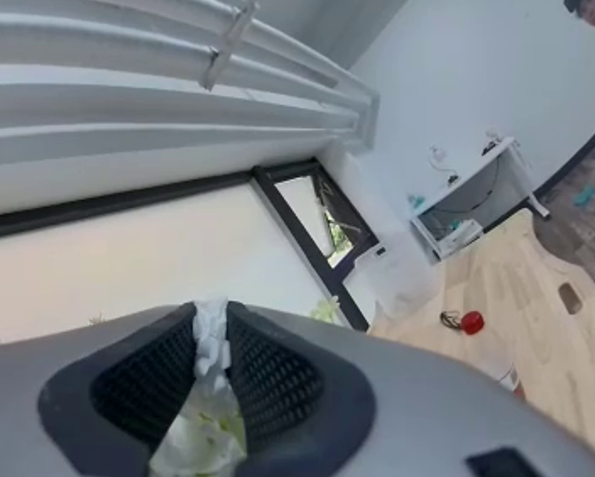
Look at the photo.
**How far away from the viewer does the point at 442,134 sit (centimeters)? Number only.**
252.4

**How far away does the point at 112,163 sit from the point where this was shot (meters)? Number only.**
0.707

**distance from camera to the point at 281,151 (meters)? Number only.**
1.682

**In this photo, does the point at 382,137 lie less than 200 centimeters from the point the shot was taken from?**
No

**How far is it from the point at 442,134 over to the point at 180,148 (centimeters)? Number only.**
266.8

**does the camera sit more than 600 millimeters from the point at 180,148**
Yes

